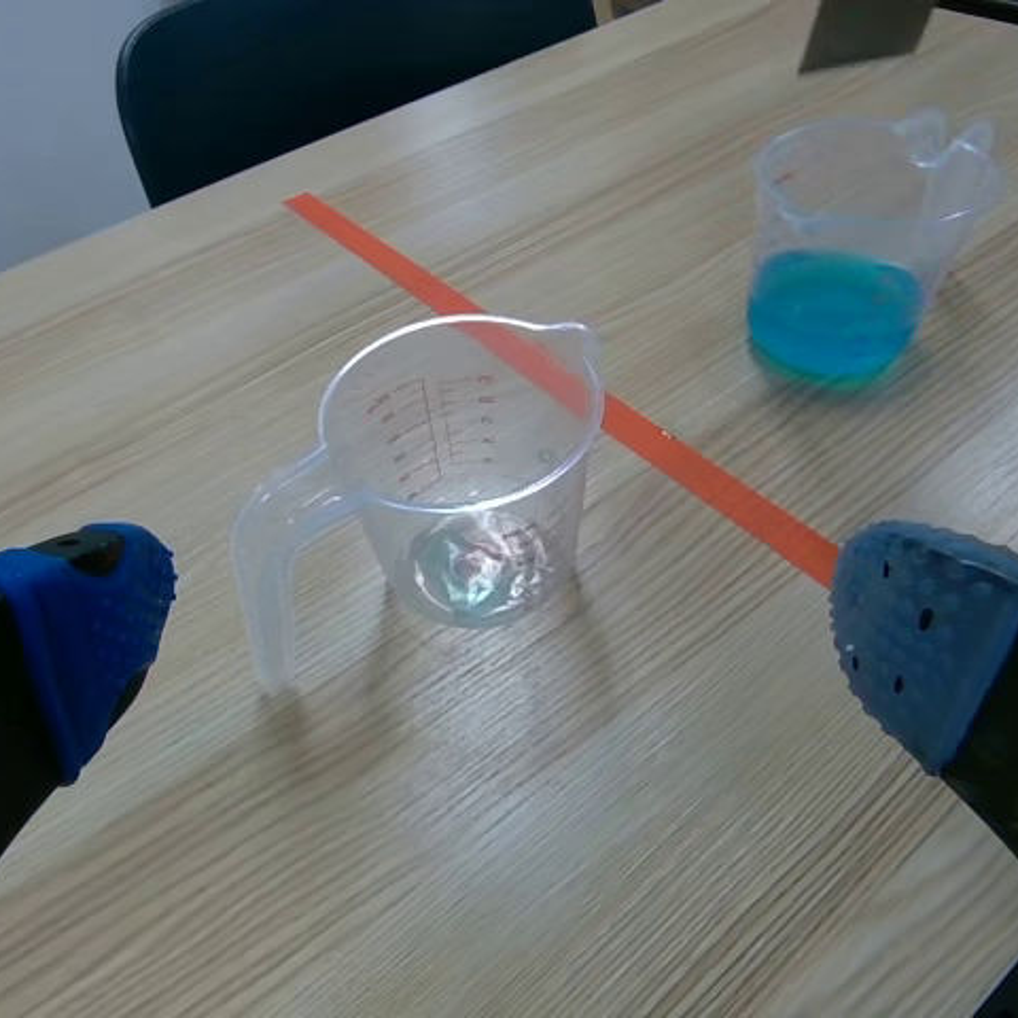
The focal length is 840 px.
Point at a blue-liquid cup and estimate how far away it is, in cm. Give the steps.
Pixel: (870, 202)
Opposite edges: (868, 380), (880, 121)
Size in pixels = sqrt((880 - 868)^2 + (380 - 121)^2) = 259 px
Actual size ≈ 11.6 cm
Distance from the camera = focal length * actual size / size in pixels = 840 * 11.6 / 259 = 37.6 cm
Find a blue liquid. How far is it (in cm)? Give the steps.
Pixel: (834, 317)
Opposite edges: (752, 296), (910, 335)
Size in pixels = sqrt((910 - 752)^2 + (335 - 296)^2) = 163 px
Actual size ≈ 7.2 cm
Distance from the camera = focal length * actual size / size in pixels = 840 * 7.2 / 163 = 37.1 cm
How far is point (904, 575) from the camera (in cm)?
9.0
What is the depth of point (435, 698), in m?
0.308
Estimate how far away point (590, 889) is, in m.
0.258
